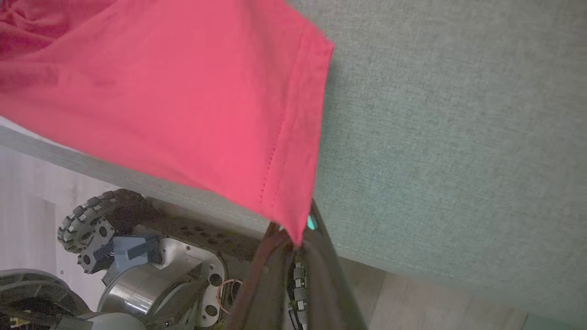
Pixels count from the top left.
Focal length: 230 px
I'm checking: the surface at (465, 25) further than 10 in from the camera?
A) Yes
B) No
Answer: B) No
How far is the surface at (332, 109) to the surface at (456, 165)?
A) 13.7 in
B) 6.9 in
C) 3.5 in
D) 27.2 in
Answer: C) 3.5 in
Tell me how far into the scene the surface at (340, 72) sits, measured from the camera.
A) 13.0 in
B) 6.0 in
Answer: B) 6.0 in
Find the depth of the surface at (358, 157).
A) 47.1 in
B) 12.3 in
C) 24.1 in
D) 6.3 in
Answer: D) 6.3 in
